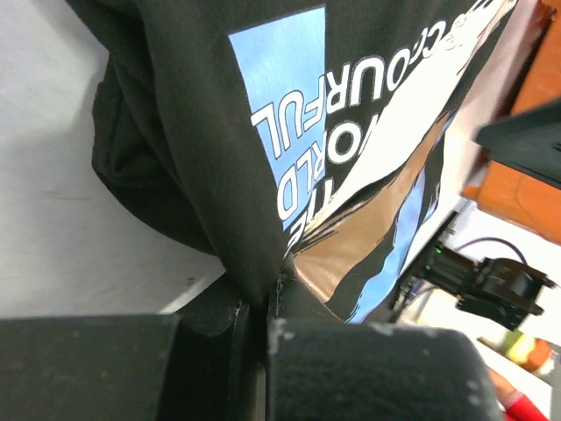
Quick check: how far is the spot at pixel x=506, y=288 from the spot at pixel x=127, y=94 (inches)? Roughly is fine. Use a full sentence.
The segment joining the spot at pixel x=506, y=288 and the spot at pixel x=127, y=94 has a length of 20 in.

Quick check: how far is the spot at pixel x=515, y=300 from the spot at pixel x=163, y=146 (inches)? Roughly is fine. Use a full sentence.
The segment joining the spot at pixel x=515, y=300 and the spot at pixel x=163, y=146 has a length of 20 in.

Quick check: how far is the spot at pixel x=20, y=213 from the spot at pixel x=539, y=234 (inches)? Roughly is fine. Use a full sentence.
The segment joining the spot at pixel x=20, y=213 and the spot at pixel x=539, y=234 has a length of 23 in.

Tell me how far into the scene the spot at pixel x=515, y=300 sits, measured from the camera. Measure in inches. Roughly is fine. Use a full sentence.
Along the camera's viewing axis, the spot at pixel x=515, y=300 is 17 in out.

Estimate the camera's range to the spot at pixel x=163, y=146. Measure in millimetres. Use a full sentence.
The distance from the camera to the spot at pixel x=163, y=146 is 86 mm.

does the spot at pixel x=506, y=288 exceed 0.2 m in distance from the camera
Yep.

